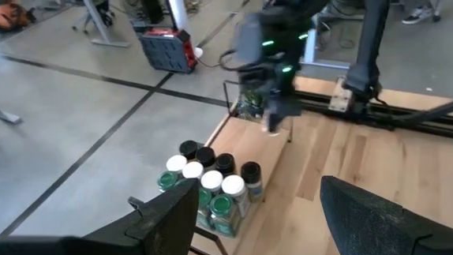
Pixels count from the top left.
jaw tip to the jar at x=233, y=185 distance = 410 mm
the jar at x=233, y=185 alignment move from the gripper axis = 13 mm to the left and 197 mm down
